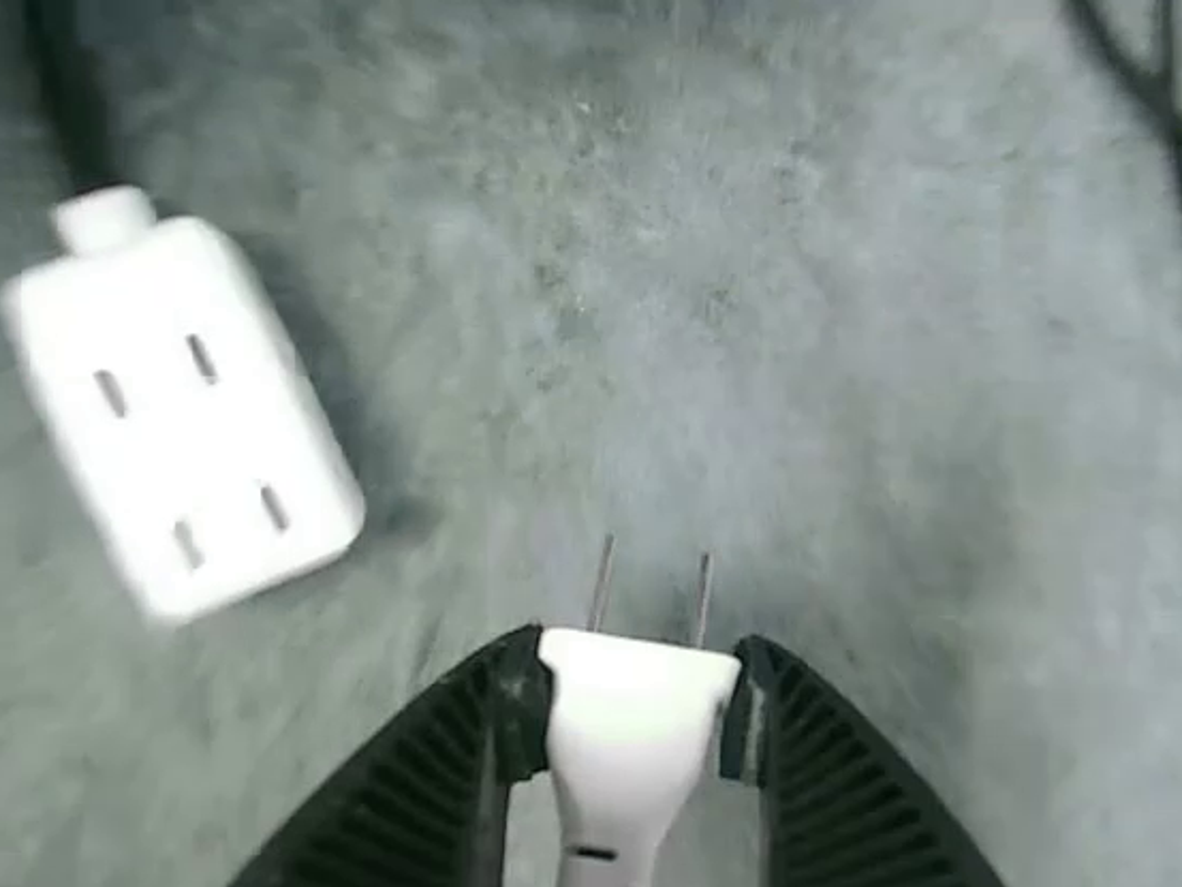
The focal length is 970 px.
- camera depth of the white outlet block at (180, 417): 0.138 m.
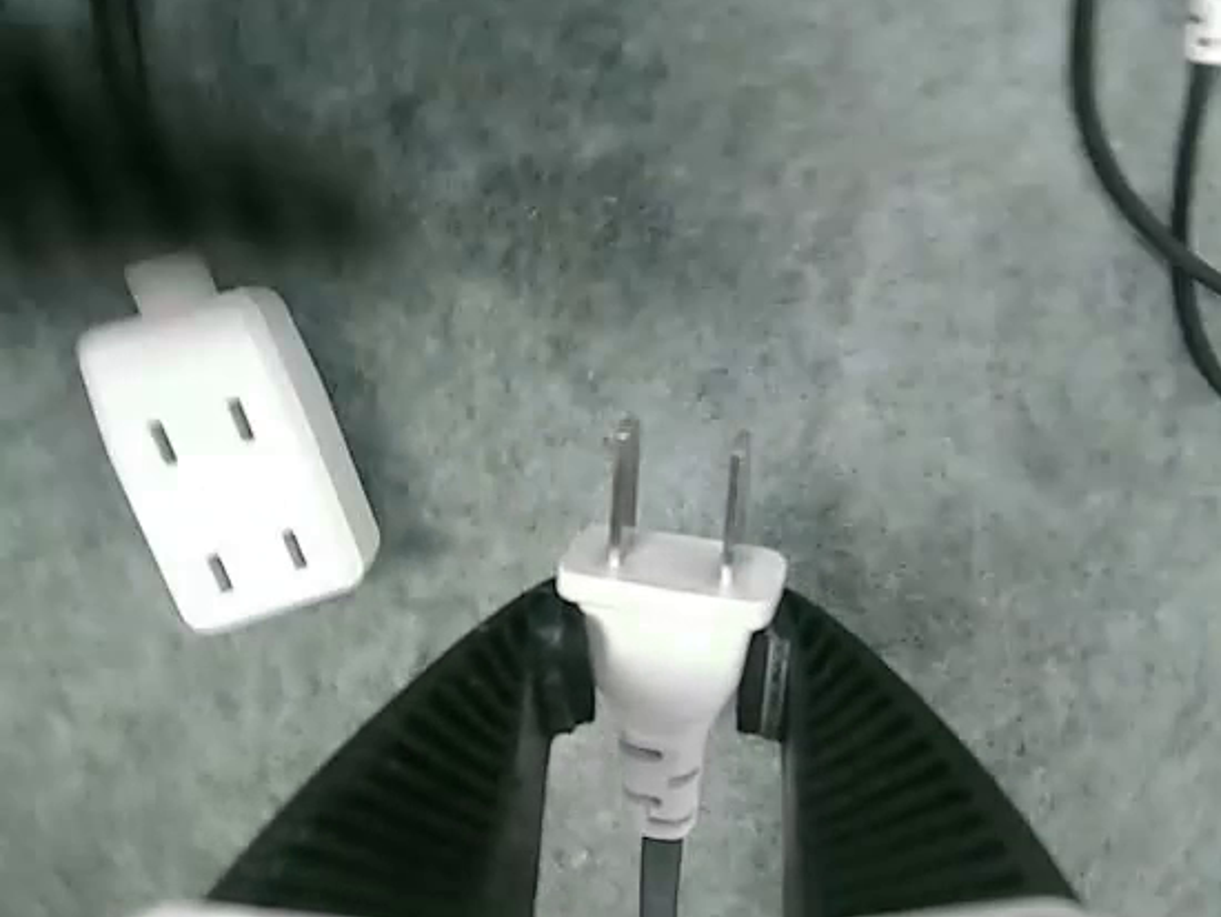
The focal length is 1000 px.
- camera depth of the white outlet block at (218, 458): 0.167 m.
